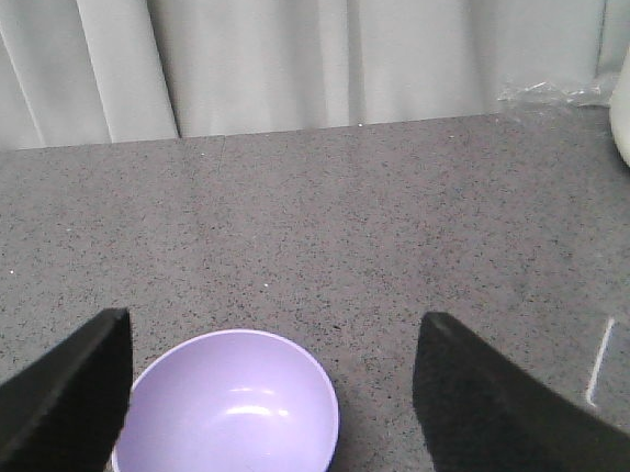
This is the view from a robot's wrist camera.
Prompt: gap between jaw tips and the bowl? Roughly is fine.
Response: 268 millimetres

